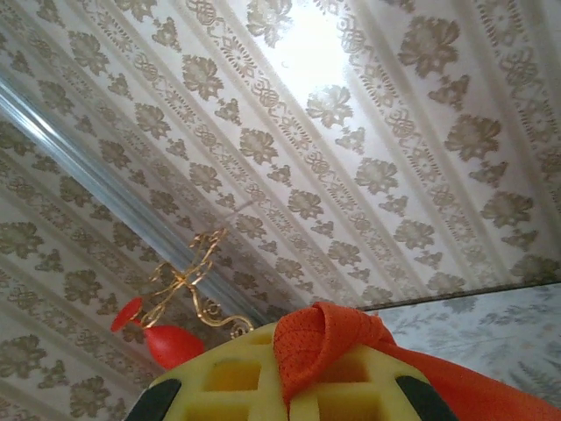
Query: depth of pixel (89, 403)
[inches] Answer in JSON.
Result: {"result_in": 23.4}
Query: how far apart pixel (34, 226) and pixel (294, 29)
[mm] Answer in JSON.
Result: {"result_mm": 563}
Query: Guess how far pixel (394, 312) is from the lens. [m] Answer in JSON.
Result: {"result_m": 0.690}
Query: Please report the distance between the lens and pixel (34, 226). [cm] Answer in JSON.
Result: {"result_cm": 61.3}
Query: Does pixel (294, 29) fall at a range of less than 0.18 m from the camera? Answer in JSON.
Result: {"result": false}
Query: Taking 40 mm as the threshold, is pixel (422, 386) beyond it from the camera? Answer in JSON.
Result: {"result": true}
